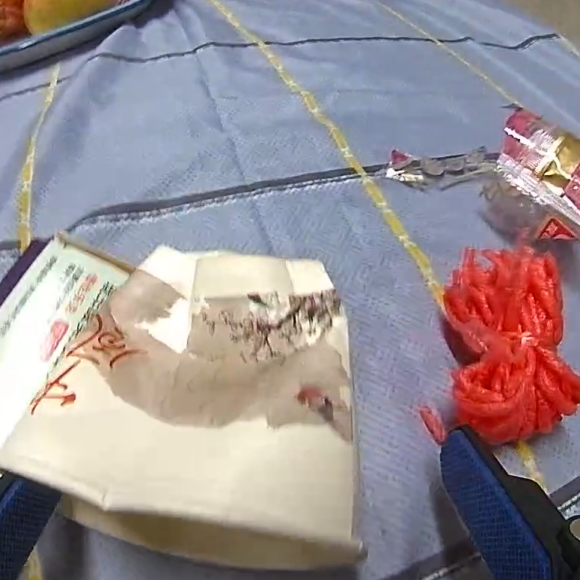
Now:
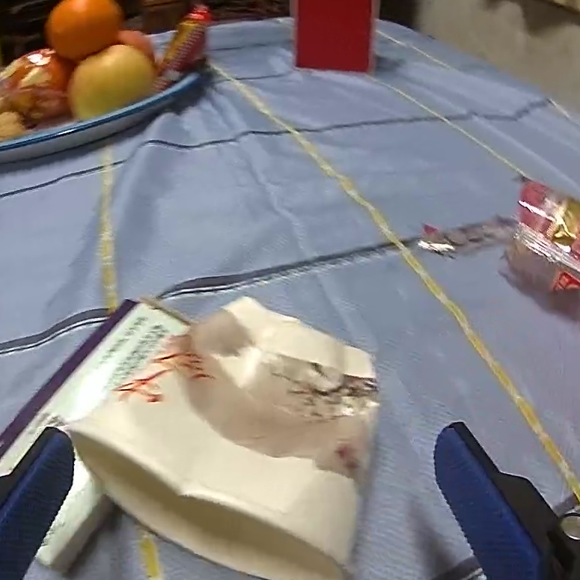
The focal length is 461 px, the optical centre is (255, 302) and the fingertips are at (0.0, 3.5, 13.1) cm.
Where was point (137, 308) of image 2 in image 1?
[48, 246]
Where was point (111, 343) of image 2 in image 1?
[21, 292]
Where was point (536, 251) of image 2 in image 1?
[520, 189]
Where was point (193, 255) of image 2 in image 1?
[118, 177]
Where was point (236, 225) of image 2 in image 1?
[173, 144]
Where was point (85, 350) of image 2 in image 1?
out of view
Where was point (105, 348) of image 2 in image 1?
[15, 300]
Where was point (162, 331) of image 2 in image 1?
[75, 271]
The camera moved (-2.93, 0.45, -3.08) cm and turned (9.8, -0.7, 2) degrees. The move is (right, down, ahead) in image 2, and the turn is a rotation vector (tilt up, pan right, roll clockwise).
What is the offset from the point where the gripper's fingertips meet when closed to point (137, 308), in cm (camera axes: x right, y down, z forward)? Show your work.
Match in image 1: (48, 246)
Lens distortion: too large to triangulate
Estimated depth: about 17.9 cm
Right of the camera = (x - centre x) * depth / focal length = (137 - 255) * 17.9 / 461 = -4.6 cm
Down from the camera = (y - centre y) * depth / focal length = (308 - 302) * 17.9 / 461 = 0.2 cm
From the fingertips = (right, down, depth) - fingertips = (-4.6, 0.2, 17.9) - (0.0, 3.5, 13.1) = (-4.6, -3.3, 4.8) cm
Would the fingertips close on that exact spot? no
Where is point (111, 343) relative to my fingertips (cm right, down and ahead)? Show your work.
Match in image 1: (21, 292)
Lens distortion: too large to triangulate
Estimated depth: about 16.7 cm
Right of the camera: about -5.4 cm
Down from the camera: about 1.5 cm
From the fingertips = (right, down, depth) - fingertips = (-5.4, 1.5, 16.7) - (0.0, 3.5, 13.1) = (-5.4, -2.0, 3.6) cm
Would the fingertips close on that exact spot? no
